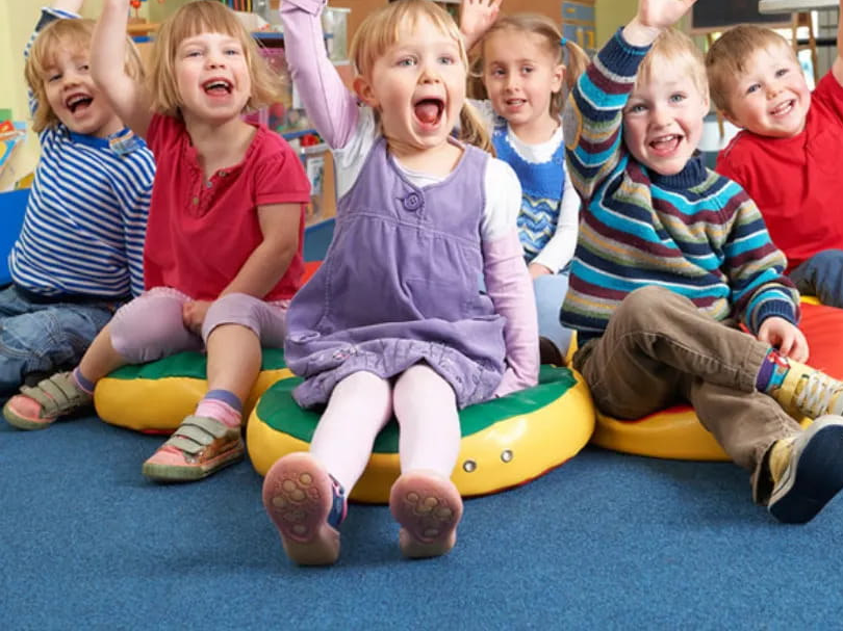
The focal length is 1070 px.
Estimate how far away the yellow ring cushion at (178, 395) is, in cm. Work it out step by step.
Edge pixels: (94, 409), (289, 371)
True size: about 32.3 cm
Size in pixels = sqrt((289 - 94)^2 + (409 - 371)^2) = 199 px
Distance = focal length * true size / size in pixels = 1070 * 32.3 / 199 = 173.7 cm
